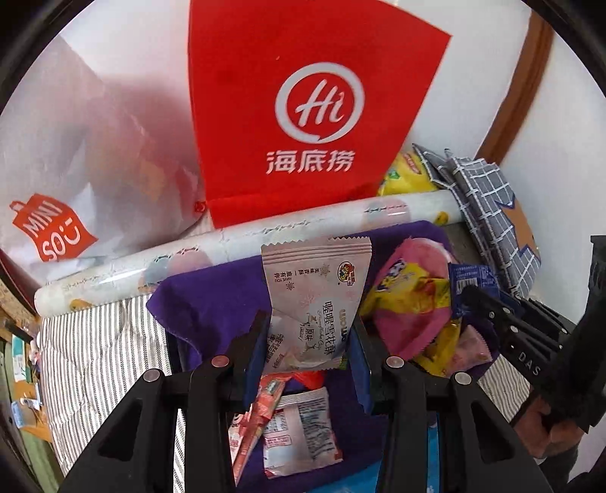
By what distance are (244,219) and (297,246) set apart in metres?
0.187

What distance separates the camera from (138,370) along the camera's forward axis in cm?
16.5

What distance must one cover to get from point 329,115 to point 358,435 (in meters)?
0.291

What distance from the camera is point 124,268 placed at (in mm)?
175

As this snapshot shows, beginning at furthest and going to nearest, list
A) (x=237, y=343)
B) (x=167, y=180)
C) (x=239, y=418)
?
(x=167, y=180) > (x=239, y=418) > (x=237, y=343)

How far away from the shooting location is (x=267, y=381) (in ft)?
0.534

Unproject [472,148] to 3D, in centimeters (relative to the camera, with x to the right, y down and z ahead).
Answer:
(45.0, -30.2, 46.9)

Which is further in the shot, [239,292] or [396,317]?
[239,292]

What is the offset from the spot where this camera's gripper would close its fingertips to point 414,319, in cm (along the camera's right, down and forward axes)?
(9.2, 1.7, 5.2)

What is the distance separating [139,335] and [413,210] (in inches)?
14.22

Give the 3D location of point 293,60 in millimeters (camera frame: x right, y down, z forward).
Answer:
(-11, -155, 133)

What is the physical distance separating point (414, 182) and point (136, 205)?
377mm

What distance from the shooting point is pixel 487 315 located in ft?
0.471

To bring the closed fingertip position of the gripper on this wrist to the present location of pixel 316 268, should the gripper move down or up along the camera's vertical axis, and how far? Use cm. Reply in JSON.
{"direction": "up", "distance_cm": 3.1}

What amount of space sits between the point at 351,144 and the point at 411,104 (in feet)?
0.272

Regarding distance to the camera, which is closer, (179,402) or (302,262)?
(179,402)

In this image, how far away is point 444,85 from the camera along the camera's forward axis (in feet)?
0.978

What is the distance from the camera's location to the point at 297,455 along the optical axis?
0.134m

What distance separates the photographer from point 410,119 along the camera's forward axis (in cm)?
20.6

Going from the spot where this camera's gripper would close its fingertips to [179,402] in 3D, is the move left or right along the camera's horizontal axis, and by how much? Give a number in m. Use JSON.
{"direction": "left", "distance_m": 0.045}

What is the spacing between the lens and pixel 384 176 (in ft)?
0.933

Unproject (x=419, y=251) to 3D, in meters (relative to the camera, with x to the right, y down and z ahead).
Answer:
(0.124, -0.008, 0.239)

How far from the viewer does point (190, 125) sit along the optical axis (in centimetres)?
23.6

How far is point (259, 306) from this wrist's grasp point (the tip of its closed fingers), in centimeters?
10.1

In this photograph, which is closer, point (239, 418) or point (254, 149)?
point (239, 418)

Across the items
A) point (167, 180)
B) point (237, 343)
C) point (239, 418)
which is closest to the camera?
point (237, 343)

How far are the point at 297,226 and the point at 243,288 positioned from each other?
8.1 centimetres
